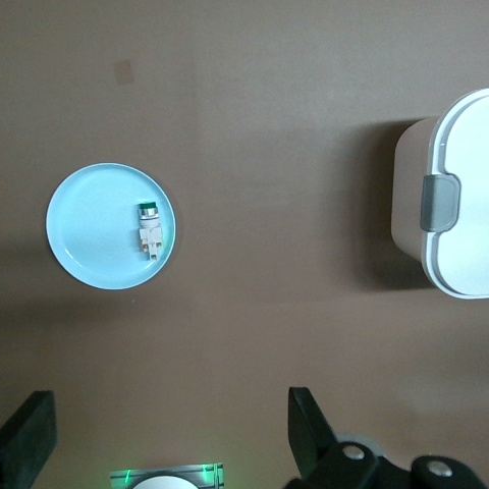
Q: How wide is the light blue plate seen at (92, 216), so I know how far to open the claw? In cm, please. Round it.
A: 19 centimetres
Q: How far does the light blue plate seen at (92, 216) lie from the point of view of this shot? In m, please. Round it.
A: 0.58 metres
